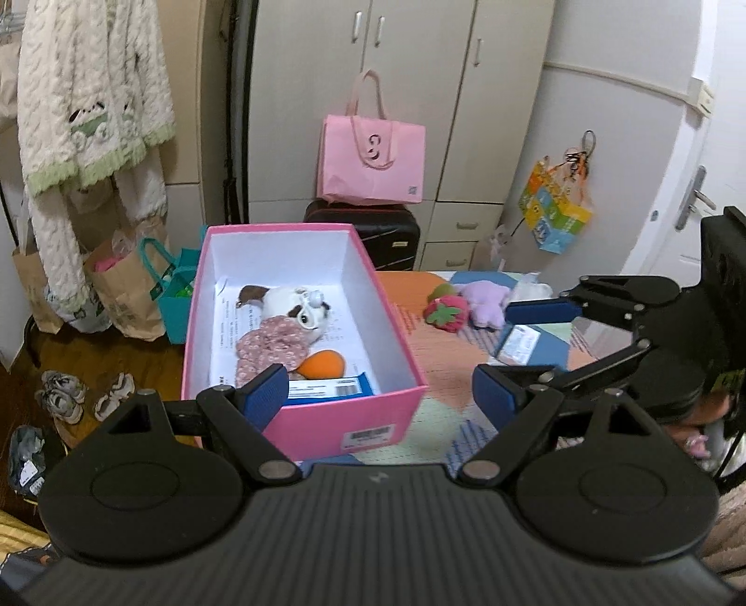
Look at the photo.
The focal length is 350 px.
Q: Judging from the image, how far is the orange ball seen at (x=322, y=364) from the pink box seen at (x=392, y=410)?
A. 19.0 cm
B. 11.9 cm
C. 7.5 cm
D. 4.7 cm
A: B
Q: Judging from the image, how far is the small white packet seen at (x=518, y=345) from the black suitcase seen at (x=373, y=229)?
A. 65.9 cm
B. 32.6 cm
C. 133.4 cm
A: A
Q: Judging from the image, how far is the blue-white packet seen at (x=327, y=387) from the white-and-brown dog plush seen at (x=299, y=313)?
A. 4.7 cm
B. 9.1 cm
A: B
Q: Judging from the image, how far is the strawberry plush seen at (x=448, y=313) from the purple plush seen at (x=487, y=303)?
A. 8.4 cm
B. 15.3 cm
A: A
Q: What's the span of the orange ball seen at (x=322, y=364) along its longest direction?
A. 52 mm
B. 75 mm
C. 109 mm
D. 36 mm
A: A
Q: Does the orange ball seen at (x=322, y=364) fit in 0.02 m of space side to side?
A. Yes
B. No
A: B
